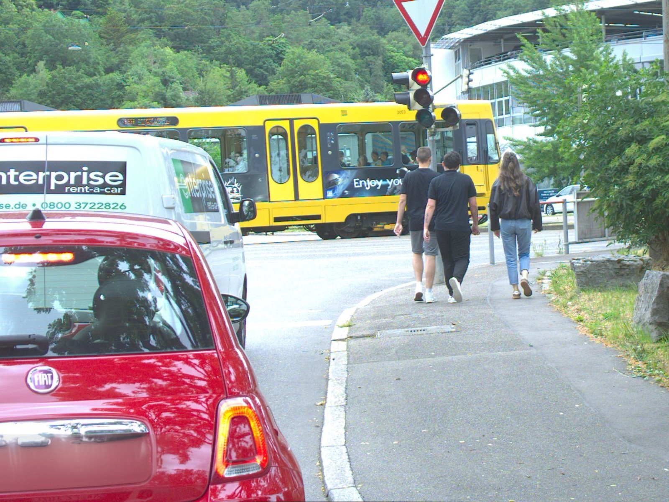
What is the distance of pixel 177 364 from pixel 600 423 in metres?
4.97

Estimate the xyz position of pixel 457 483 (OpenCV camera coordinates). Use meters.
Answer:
(0.63, 1.17, 7.29)

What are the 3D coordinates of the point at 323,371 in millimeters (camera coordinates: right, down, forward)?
(-96, 1029, 12312)

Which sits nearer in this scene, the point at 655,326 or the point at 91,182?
the point at 91,182

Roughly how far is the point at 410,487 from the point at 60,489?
345 centimetres

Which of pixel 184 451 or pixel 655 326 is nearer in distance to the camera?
pixel 184 451

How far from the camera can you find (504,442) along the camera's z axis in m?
8.24

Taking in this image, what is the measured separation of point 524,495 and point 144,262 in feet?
9.78

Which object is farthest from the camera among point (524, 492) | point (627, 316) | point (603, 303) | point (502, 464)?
point (603, 303)

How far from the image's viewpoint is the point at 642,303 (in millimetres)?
14184

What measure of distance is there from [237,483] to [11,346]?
2.66 ft

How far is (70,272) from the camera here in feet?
14.9

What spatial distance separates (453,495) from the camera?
22.8ft

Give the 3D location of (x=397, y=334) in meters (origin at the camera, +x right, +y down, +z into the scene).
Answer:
(0.60, 0.79, 13.69)

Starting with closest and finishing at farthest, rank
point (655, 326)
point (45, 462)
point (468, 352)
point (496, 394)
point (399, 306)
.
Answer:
point (45, 462)
point (496, 394)
point (655, 326)
point (468, 352)
point (399, 306)

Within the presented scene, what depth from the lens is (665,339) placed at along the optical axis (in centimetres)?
1118

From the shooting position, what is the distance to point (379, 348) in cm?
1283

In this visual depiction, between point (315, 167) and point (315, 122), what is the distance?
113 cm

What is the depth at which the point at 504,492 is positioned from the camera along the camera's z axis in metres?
7.00

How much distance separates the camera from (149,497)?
4106mm

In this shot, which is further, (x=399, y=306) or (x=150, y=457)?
(x=399, y=306)

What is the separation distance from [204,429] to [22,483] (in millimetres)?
545

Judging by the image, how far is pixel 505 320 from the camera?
1433 centimetres
